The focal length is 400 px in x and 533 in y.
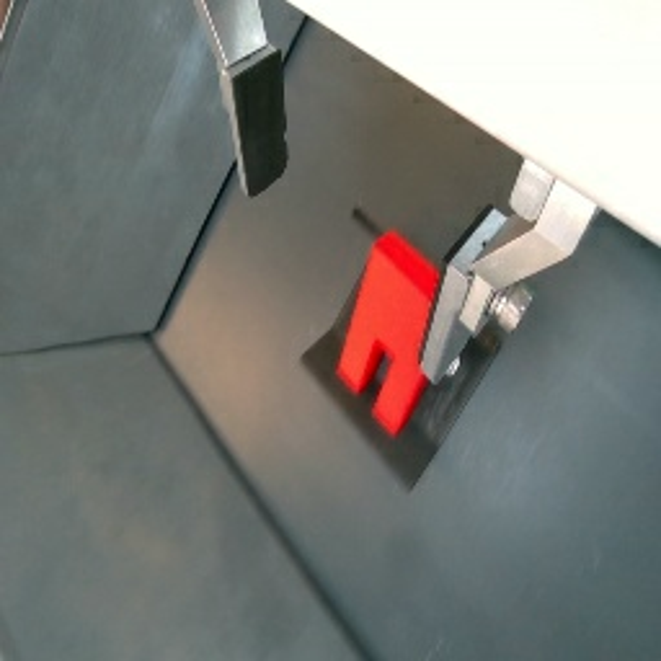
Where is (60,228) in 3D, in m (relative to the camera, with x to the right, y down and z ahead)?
(-0.267, -0.078, 0.406)

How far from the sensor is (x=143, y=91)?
0.381 meters

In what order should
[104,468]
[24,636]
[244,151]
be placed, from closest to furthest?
1. [244,151]
2. [24,636]
3. [104,468]

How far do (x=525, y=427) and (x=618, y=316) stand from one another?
8.6cm

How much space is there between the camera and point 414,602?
1.081 feet

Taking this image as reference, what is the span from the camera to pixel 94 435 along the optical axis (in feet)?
1.311

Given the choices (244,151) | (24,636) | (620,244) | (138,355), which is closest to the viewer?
(244,151)

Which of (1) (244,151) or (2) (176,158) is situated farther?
(2) (176,158)

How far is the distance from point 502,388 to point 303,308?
18.0cm

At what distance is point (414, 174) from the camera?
0.344 meters

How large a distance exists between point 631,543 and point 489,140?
0.241 metres

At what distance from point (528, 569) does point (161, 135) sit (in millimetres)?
429

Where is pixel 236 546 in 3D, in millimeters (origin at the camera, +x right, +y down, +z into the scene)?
(-79, 148, 366)

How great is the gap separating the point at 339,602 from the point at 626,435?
24.6cm

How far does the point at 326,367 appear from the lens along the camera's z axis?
0.338m

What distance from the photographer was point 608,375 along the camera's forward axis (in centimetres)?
28.1

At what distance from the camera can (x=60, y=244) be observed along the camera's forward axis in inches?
16.15

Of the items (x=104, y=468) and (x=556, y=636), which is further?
(x=104, y=468)

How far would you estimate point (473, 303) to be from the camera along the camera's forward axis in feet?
0.353

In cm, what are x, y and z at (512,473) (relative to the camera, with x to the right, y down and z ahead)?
(14.4, 8.2, 30.4)

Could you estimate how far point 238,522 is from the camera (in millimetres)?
375

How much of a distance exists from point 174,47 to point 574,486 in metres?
0.437
